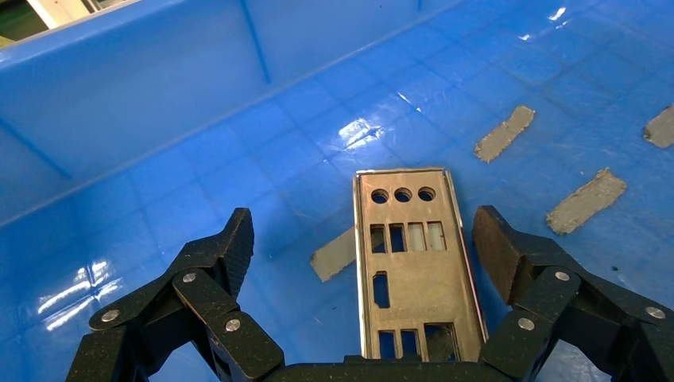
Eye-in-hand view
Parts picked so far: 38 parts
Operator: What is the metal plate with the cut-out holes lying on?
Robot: The metal plate is lying on the blue surface of the bin.
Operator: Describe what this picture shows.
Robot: A black two-fingered gripper is reaching toward a metal plate with round and rectangular holes in a shiny blue bin, with several pieces of grey tape stuck to the bottom.
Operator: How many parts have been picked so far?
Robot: So far, 38 parts have been picked.
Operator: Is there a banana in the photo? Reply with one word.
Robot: No
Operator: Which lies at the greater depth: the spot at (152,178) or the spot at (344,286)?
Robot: the spot at (152,178)
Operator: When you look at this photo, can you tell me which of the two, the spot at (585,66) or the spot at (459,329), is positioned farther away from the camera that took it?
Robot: the spot at (585,66)
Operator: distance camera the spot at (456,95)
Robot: about 21.8 centimetres
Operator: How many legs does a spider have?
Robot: A spider has eight legs.
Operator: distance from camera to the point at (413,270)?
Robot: about 15.5 centimetres
